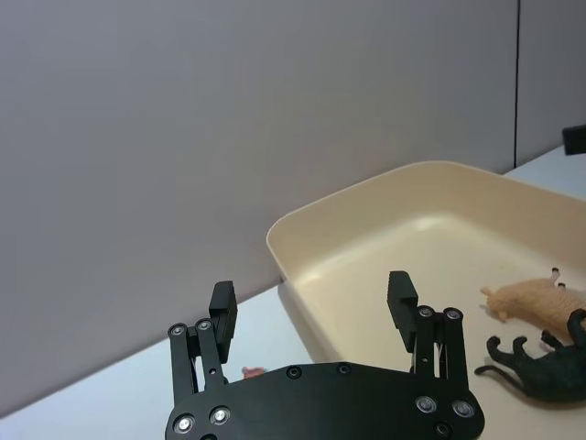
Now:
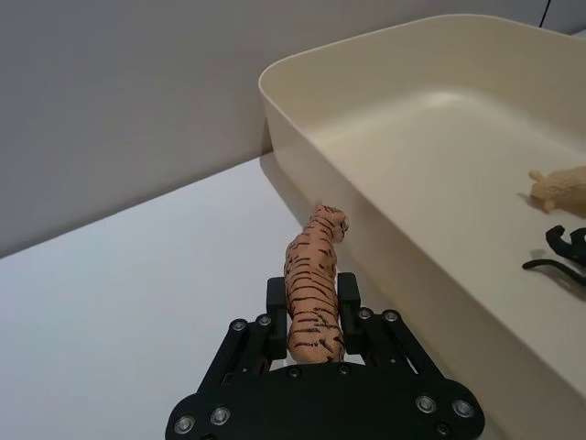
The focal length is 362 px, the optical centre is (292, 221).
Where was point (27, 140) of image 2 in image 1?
[94, 287]
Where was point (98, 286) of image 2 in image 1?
[133, 392]
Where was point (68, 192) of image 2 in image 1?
[119, 320]
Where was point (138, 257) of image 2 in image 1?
[164, 368]
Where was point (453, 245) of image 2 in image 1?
hidden
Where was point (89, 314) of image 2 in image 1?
[124, 415]
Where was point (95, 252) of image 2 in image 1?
[134, 365]
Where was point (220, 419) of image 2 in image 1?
on the gripper
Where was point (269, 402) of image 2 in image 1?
on the gripper
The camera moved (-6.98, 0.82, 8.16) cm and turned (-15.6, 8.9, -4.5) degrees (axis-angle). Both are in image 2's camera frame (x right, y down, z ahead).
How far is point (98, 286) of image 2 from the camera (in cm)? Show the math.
Match in image 1: (133, 392)
Lens distortion: small
With the camera's turn undone = (133, 392) rotated by (15.6, -8.9, 4.5) degrees = (68, 277)
Disparity in x = 68 − 98 = -30 px
Pixels from centre = 68 − 292 = -224 px
Depth = (focal length × move right − pixels from centre × move ahead) ÷ disparity = (362 × (-6.98) − (-224) × 8.16) ÷ (-30) = (-2526.76 − (-1827.84)) ÷ (-30) = -698.92 ÷ (-30) = 23.3 cm
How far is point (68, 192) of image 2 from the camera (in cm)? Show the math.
Match in image 1: (119, 320)
Lens distortion: small
With the camera's turn undone = (119, 320) rotated by (15.6, -8.9, 4.5) degrees = (47, 206)
Disparity in x = 47 − 68 = -21 px
Pixels from centre = 47 − 292 = -245 px
Depth = (focal length × move right − pixels from centre × move ahead) ÷ disparity = (362 × (-6.98) − (-245) × 8.16) ÷ (-21) = (-2526.76 − (-1999.2)) ÷ (-21) = -527.56 ÷ (-21) = 25.1 cm
